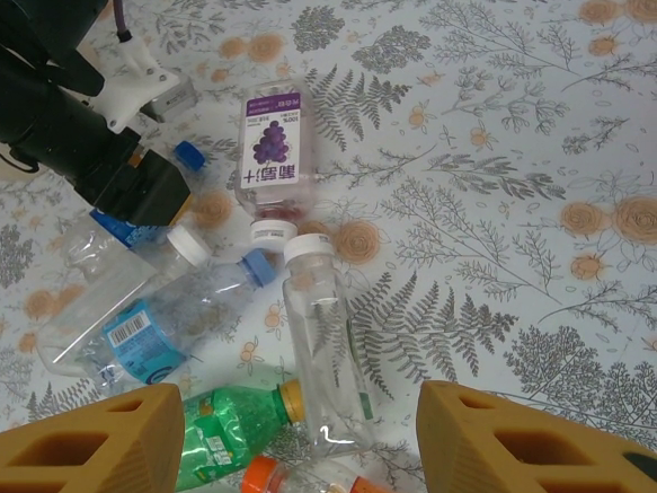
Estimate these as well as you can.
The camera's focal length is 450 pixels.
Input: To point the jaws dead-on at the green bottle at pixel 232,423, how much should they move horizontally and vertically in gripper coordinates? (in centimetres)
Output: left by 4.7 cm, then down by 18.1 cm
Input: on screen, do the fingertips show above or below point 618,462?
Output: above
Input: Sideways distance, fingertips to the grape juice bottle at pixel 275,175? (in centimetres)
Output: left by 1.9 cm
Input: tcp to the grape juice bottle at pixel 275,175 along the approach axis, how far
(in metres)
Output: about 0.296 m
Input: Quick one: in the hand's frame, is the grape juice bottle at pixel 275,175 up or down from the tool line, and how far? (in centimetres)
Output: down by 4.4 cm
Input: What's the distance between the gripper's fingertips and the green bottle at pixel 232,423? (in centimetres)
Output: about 24.3 cm
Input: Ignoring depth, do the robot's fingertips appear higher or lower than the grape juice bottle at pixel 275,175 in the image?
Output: lower
